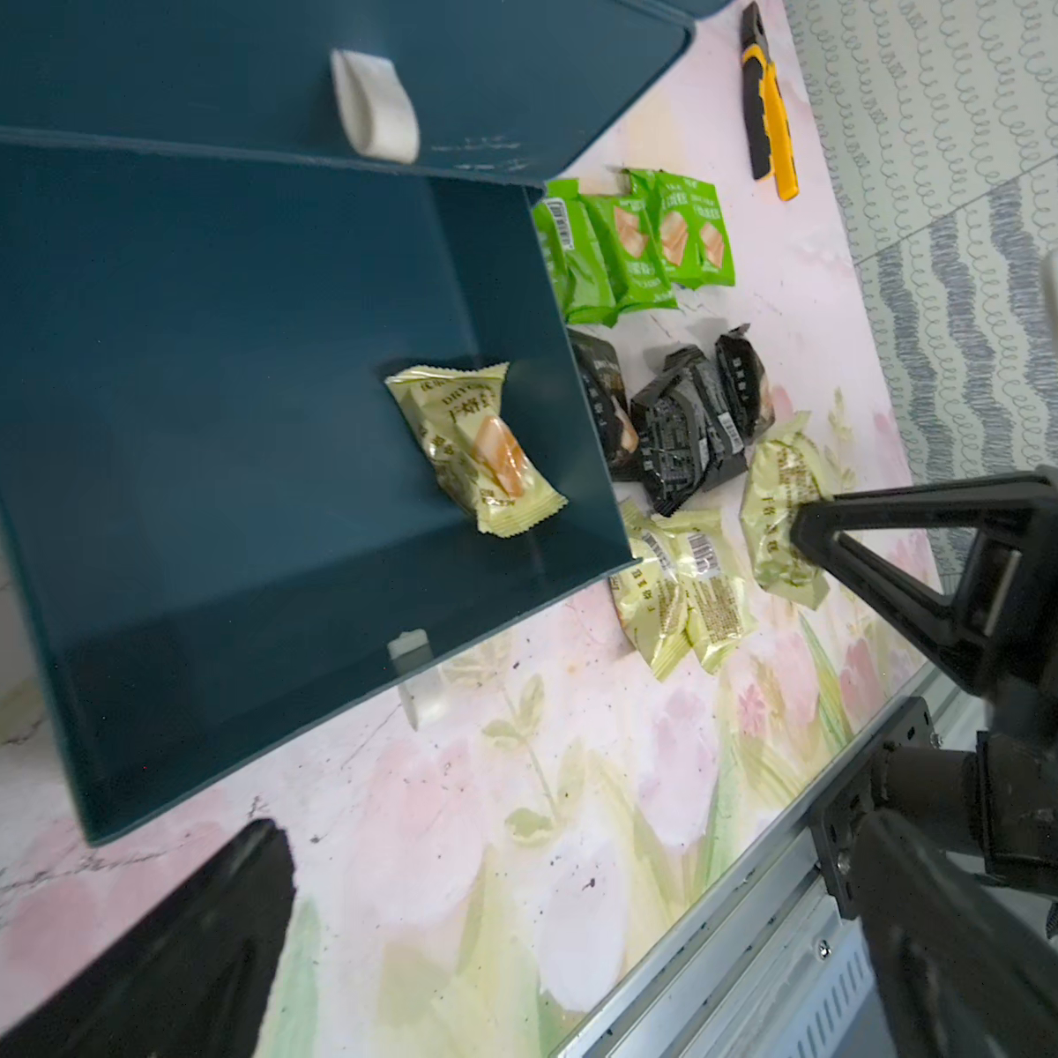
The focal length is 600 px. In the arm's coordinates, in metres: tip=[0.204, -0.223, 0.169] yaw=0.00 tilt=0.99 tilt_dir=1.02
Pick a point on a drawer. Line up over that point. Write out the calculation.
Drawer: pixel (200, 412)
Going straight down, the gripper lands at: (304, 786)
Offset right in the picture ≈ -0.053 m
Offset up in the picture ≈ 0.116 m
Picture right, in the arm's axes = (cos(yaw), sin(yaw)) = (cos(0.00), sin(0.00)) = (1.000, 0.000)
Picture up, in the arm's axes = (-sin(yaw), cos(yaw)) = (0.000, 1.000)
Move = offset right × picture right + offset up × picture up = -0.053 × (1.000, 0.000) + 0.116 × (0.000, 1.000) = (-0.053, 0.116) m
Target = tip + move = (0.204, -0.223) + (-0.053, 0.116) = (0.151, -0.107) m
Distance to move = √((-0.053)² + 0.116²) = 0.128 m
Lined up to begin with (within 0.02 m)? 0.128 ≥ 0.02, so no
